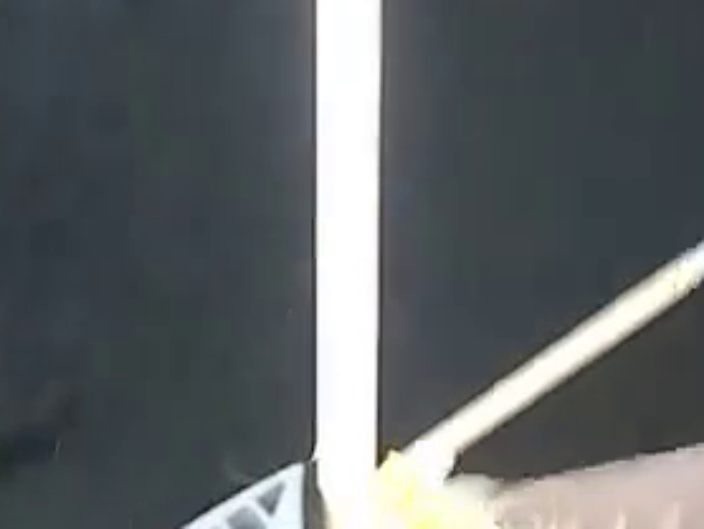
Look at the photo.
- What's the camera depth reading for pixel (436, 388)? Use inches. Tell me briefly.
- Looks like 11.0 inches.
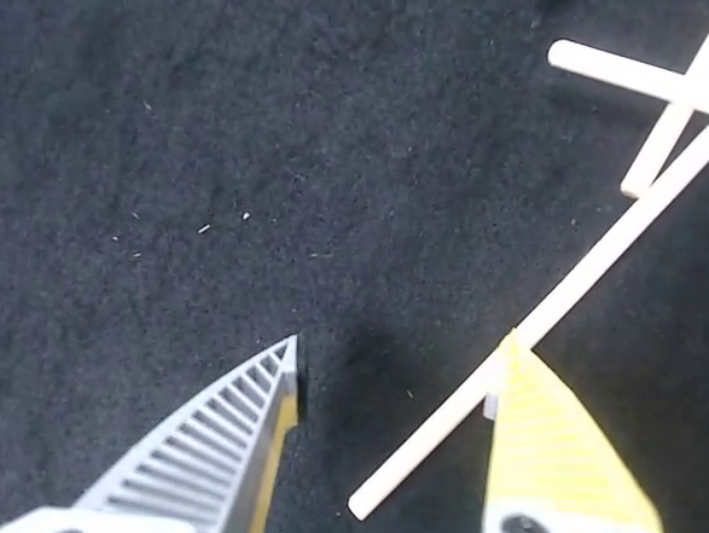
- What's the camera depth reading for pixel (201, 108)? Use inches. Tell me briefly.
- Looks like 5.9 inches.
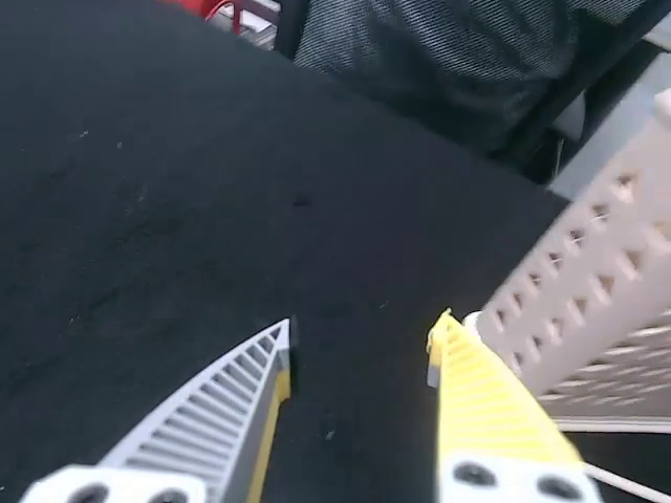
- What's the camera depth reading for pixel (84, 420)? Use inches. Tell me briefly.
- Looks like 7.6 inches.
